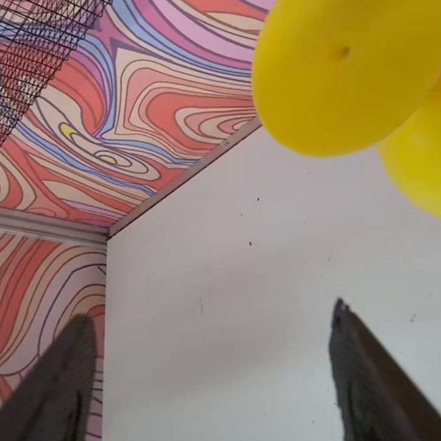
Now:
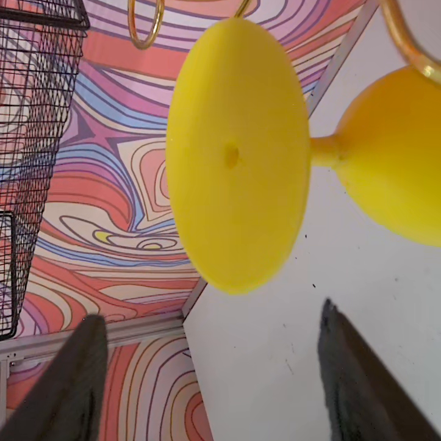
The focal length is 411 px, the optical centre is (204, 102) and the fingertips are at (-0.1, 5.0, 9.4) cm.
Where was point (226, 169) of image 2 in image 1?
[329, 62]
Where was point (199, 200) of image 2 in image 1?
[287, 79]
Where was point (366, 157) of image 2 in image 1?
[426, 113]
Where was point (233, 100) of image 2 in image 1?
[367, 5]
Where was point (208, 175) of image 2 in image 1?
[307, 61]
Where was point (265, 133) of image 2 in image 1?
[388, 41]
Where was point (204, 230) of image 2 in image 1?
[281, 105]
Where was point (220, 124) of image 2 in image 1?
[341, 21]
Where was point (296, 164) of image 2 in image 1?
[415, 75]
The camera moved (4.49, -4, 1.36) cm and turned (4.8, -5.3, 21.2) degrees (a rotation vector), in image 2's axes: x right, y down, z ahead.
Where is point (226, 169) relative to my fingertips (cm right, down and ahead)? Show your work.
Same point in image 1: (329, 62)
Lens distortion: small
Without the rotation = (329, 62) rotated by (-4.8, 5.3, -21.2) degrees = (352, 45)
Shift in x = 352 - 226 = 126 px
Pixels from centre = 352 - 204 = 148 px
Depth = (focal length * move right - pixels from centre * move ahead) / shift = (411 * 4.49 - 148 * 1.36) / 126 = (1845.39 - 201.28) / 126 = 1644.11 / 126 = 13.0 cm
Right of the camera = (x - centre x) * depth / focal length = (226 - 204) * 13.0 / 411 = 0.7 cm
Down from the camera = (y - centre y) * depth / focal length = (169 - 102) * 13.0 / 411 = 2.1 cm
Offset = (right, down, depth) - fingertips = (0.7, 2.1, 13.0) - (-0.1, 5.0, 9.4) = (0.8, -2.9, 3.6) cm
If I closed now, would that point be between the fingertips? no
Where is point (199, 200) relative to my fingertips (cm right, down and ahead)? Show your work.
Same point in image 1: (287, 79)
Lens distortion: small
Without the rotation = (287, 79) rotated by (-4.8, 5.3, -21.2) degrees = (318, 77)
Shift in y = 77 - 200 = -123 px
Pixels from centre = 77 - 102 = -25 px
Depth = (focal length * move down - pixels from centre * move ahead) / shift = (411 * (-4) - (-25) * 1.36) / (-123) = (-1644 - (-34)) / (-123) = -1610 / (-123) = 13.1 cm
Right of the camera = (x - centre x) * depth / focal length = (199 - 204) * 13.1 / 411 = -0.2 cm
Down from the camera = (y - centre y) * depth / focal length = (200 - 102) * 13.1 / 411 = 3.1 cm
Offset = (right, down, depth) - fingertips = (-0.2, 3.1, 13.1) - (-0.1, 5.0, 9.4) = (-0.1, -1.9, 3.7) cm
If I closed now, would that point be between the fingertips? no
